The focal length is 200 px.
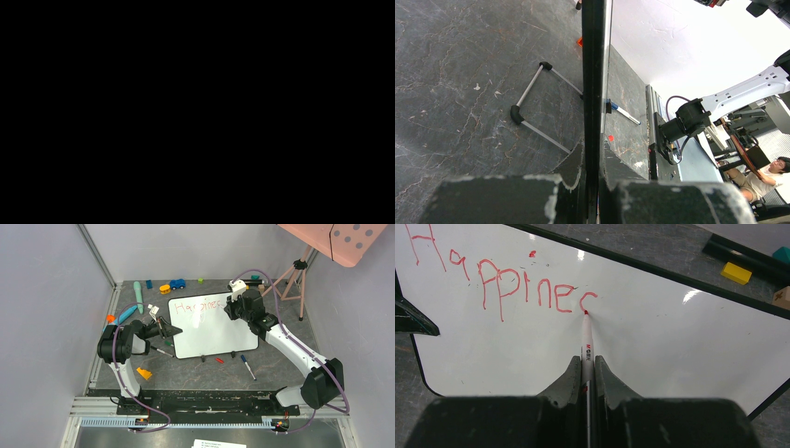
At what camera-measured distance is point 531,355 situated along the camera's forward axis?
23.1cm

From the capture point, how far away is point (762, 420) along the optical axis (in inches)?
13.28

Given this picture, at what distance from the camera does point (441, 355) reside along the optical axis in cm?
28.2

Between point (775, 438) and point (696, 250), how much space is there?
372 millimetres

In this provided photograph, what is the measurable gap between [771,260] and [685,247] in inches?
6.22

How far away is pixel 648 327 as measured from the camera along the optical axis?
176 mm

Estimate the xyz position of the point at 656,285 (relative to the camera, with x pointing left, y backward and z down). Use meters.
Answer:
(-0.051, -0.159, -0.041)

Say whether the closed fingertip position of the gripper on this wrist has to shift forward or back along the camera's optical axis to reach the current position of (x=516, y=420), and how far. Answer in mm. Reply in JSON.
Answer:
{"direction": "back", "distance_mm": 117}

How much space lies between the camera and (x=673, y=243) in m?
0.43

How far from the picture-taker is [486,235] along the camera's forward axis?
7.05 inches

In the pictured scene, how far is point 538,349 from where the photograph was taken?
22.4 cm

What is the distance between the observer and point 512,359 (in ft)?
0.80

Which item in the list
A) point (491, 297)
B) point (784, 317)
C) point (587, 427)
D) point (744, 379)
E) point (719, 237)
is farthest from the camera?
point (719, 237)

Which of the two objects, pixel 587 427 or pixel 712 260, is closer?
pixel 587 427

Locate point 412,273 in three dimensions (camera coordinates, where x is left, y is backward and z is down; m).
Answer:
(0.203, -0.226, -0.071)

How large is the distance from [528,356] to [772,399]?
24.1 centimetres

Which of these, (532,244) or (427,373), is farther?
(427,373)

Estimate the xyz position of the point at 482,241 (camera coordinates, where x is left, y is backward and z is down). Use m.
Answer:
(0.100, -0.183, -0.087)

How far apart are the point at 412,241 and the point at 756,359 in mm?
342

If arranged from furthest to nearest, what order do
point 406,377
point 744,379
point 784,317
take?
point 406,377 > point 744,379 > point 784,317

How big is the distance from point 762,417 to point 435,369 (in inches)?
21.06

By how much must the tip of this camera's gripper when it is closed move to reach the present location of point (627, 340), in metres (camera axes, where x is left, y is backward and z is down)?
(-0.034, -0.038, -0.014)

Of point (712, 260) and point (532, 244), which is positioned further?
point (712, 260)

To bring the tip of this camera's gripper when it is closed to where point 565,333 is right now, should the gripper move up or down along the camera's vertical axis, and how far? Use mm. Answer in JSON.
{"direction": "up", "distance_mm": 21}

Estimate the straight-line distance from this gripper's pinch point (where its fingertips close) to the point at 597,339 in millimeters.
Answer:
49

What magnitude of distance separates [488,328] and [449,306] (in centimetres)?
5.2

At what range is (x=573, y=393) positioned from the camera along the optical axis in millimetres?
82
